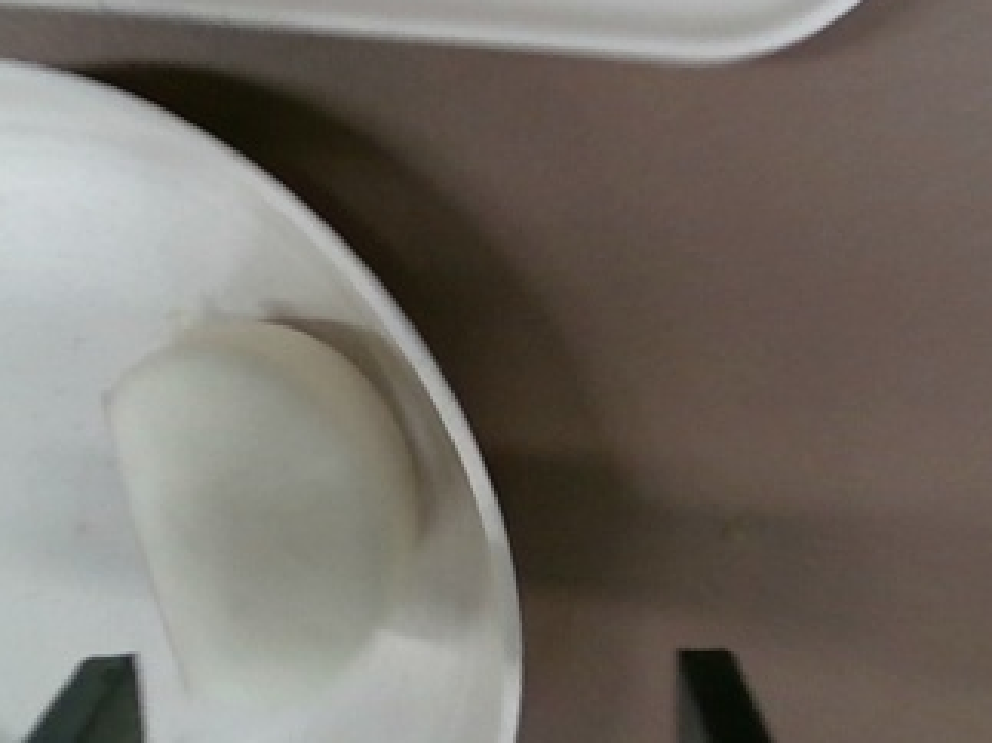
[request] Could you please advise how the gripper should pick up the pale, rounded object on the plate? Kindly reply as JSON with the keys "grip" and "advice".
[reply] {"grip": "gentle", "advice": "Close the jaws slowly around its sides, in case it is soft or slippery, and avoid pushing against the plate's rim."}
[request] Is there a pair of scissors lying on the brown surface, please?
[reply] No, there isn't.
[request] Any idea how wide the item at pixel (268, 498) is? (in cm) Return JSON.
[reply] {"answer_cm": 5.5}
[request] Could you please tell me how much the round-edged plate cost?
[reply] I'm sorry, but the photo can't show what the plate cost.
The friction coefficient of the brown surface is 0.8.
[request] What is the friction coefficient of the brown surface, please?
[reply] It is 0.8.
